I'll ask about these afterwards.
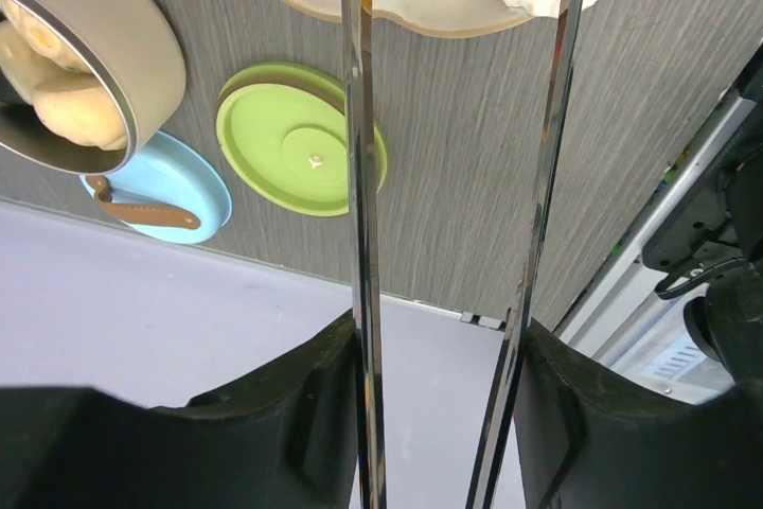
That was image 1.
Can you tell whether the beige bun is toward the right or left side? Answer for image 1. left
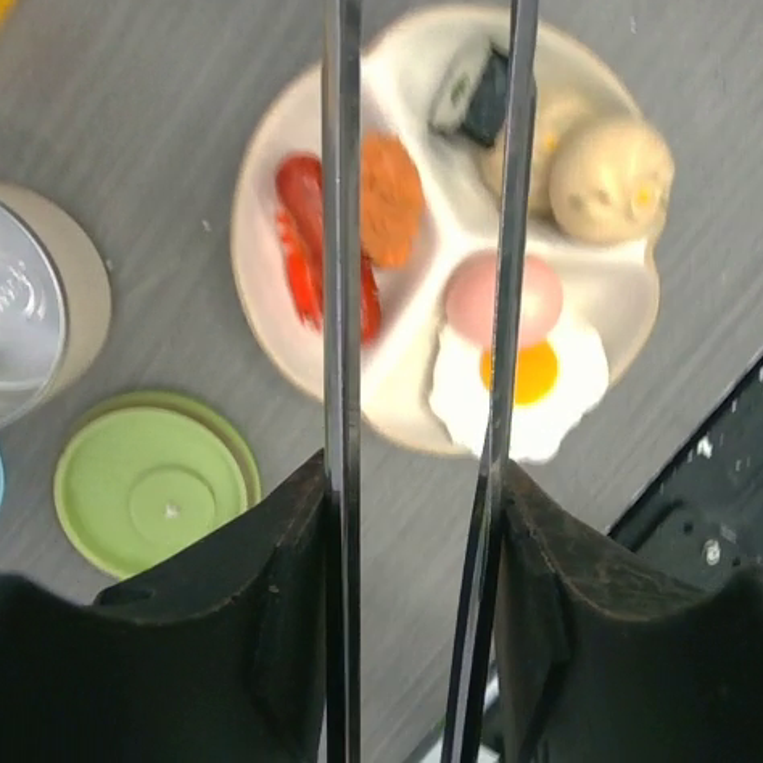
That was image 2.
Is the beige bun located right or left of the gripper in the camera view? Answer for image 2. right
